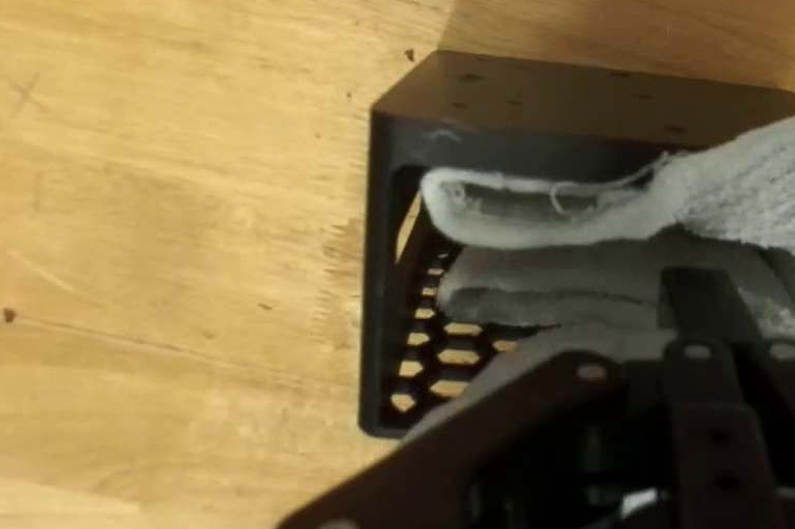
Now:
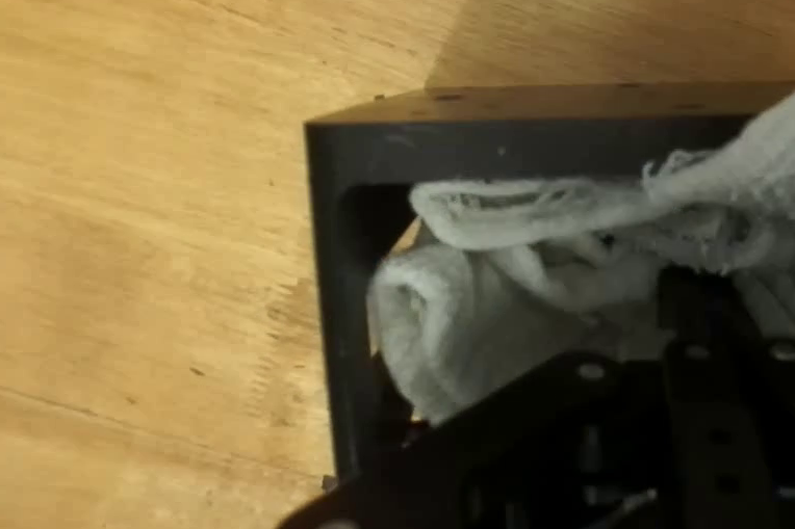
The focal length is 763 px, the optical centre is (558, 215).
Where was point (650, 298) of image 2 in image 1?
moved
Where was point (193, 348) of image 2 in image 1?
[259, 286]
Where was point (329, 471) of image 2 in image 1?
hidden
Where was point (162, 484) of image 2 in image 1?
[243, 405]
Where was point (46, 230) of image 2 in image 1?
[119, 190]
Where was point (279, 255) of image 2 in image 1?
[330, 199]
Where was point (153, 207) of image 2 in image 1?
[213, 164]
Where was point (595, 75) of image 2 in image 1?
[603, 19]
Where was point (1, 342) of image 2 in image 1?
[89, 292]
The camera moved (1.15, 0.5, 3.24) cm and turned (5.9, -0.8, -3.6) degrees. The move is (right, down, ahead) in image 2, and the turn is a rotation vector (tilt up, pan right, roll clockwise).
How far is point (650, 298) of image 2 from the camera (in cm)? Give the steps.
Same point in image 1: it moved, so can't triangulate
Depth by eye ≈ 17.1 cm
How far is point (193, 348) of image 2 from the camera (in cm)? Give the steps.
Same point in image 1: (259, 286)
Lens distortion: small
With the camera's turn undone = (259, 286) rotated by (-5.9, 0.8, 3.6) degrees = (261, 347)
Parallax in x = 261 - 193 = 68 px
Pixels from centre = 261 - 558 = -297 px
Depth = (focal length * move right - pixels from centre * move ahead) / parallax = (763 * 1.15 - (-297) * 3.24) / 68 = (877.45 - (-962.28)) / 68 = 1839.73 / 68 = 27.1 cm
